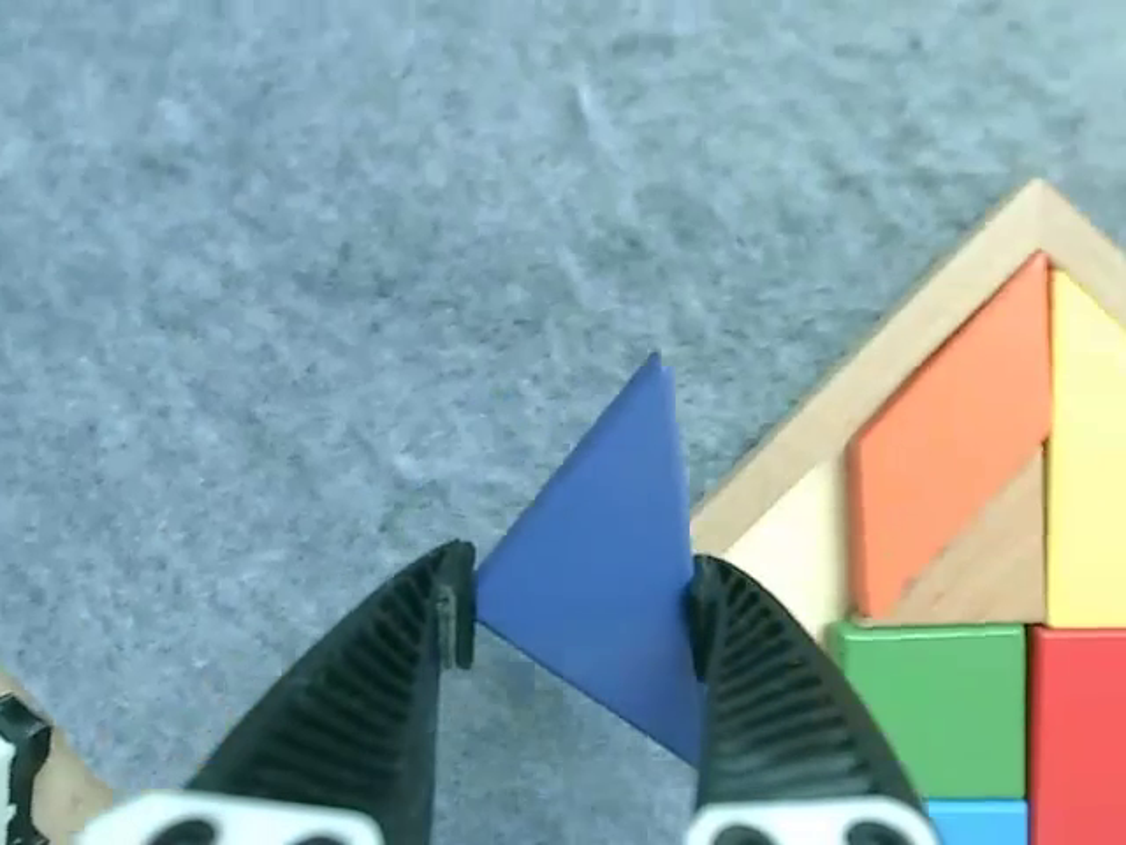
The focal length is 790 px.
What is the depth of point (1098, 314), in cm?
14.9
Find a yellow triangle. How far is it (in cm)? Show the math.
Position in the image: (1091, 476)
Endpoints: (1085, 291), (1085, 627)
Span in the image = 627 − 291 = 336 px
Real span ≈ 6.5 cm
Depth = focal length × real span / span in the image = 790 × 6.5 / 336 = 15.3 cm
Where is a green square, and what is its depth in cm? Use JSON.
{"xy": [933, 676], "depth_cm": 15.8}
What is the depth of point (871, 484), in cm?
15.6
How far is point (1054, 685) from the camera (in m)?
0.156
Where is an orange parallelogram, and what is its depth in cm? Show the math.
Position in the image: (950, 423)
Endpoints: (901, 388), (1003, 483)
Span in the image = √((1003 − 901)² + (483 − 388)²) = 139 px
Real span ≈ 2.7 cm
Depth = focal length × real span / span in the image = 790 × 2.7 / 139 = 15.3 cm
